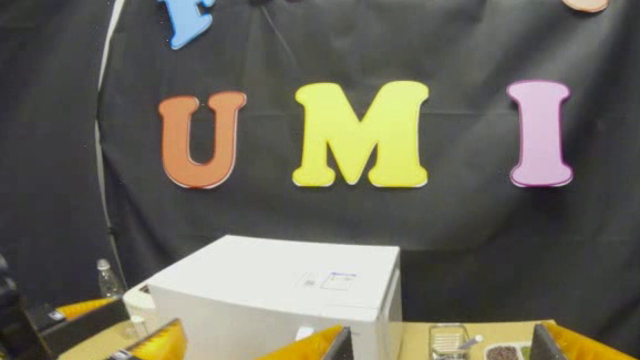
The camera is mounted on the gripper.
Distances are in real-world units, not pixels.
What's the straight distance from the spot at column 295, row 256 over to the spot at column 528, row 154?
About 62.4 centimetres
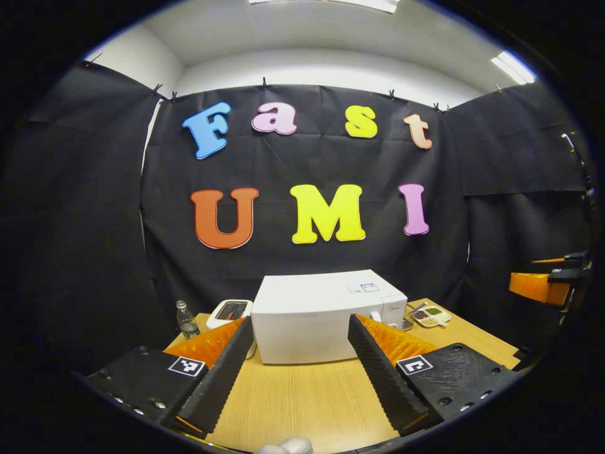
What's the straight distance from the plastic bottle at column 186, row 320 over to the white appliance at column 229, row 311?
About 14.4 centimetres
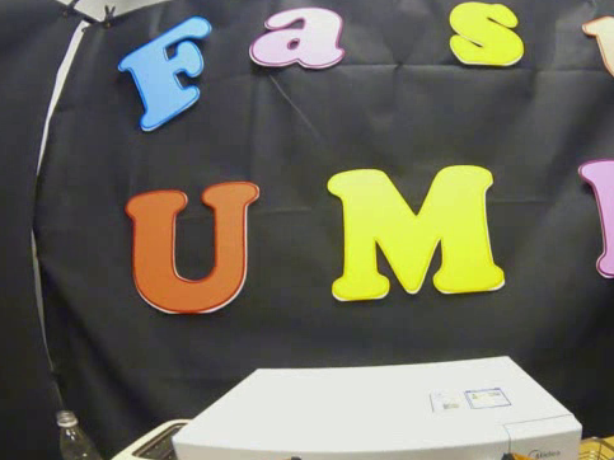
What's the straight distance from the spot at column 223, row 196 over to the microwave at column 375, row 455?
About 67.6 centimetres
